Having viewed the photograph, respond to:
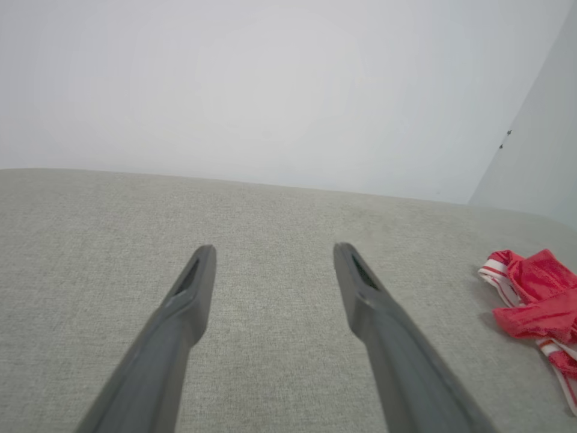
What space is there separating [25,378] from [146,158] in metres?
0.490

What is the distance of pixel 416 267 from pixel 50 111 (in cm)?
65.8

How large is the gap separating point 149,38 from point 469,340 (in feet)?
2.009

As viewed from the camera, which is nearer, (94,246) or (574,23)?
(94,246)

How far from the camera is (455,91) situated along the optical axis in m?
0.639

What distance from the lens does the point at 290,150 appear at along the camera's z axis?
641 mm

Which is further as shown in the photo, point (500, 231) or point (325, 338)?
point (500, 231)

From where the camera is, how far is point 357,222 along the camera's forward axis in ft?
1.306

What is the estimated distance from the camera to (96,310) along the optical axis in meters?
0.220

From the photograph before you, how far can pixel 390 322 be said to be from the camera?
0.238 ft

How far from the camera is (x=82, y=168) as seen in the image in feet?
1.883

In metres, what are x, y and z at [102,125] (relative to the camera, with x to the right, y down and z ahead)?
(-0.357, -0.175, 0.541)

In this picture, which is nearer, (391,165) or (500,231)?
(500,231)

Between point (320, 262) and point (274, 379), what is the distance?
131mm

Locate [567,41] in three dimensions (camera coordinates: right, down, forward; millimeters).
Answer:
(603, -379, 613)

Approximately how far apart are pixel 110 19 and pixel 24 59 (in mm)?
168

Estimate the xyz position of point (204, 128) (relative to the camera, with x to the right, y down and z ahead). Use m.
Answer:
(-0.169, -0.177, 0.583)

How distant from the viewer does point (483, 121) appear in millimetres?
691

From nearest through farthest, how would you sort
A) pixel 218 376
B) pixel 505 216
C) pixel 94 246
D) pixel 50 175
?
pixel 218 376 < pixel 94 246 < pixel 50 175 < pixel 505 216

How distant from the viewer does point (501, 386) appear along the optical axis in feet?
0.756

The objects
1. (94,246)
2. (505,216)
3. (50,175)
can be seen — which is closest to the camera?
(94,246)

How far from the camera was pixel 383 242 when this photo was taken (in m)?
0.364

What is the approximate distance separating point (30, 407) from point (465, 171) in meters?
0.878
